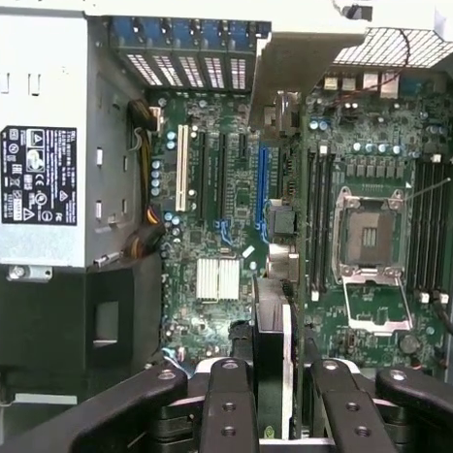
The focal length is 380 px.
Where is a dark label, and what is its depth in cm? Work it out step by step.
Location: (39, 154)
Edges: (38, 127), (38, 224)
Size in the image = 224 - 127 = 97 px
Actual size ≈ 6.4 cm
Depth = focal length × actual size / size in the image = 380 × 6.4 / 97 = 25.1 cm
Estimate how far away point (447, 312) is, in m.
0.408
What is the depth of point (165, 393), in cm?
9.3
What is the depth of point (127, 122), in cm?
34.0
